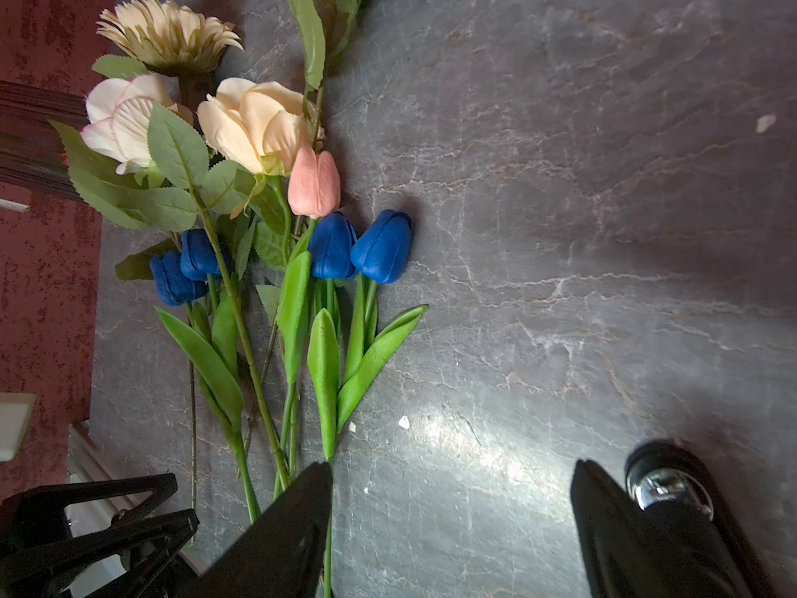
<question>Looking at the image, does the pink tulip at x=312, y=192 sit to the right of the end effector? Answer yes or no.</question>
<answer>no</answer>
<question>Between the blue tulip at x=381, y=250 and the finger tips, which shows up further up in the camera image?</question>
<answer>the blue tulip at x=381, y=250</answer>
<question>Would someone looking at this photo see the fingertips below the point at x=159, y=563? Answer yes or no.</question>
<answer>no</answer>
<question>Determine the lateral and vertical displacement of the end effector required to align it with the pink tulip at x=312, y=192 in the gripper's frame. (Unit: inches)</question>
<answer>left by 3.7 in, then up by 1.7 in</answer>
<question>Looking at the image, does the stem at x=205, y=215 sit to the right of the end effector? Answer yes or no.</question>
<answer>no</answer>
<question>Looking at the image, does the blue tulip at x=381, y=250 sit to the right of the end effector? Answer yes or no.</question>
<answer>no</answer>
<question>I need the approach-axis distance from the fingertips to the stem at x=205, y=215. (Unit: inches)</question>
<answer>8.3 in</answer>
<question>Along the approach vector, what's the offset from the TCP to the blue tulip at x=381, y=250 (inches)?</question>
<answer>5.1 in</answer>
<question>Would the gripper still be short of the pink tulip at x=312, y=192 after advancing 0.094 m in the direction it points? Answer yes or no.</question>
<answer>yes</answer>
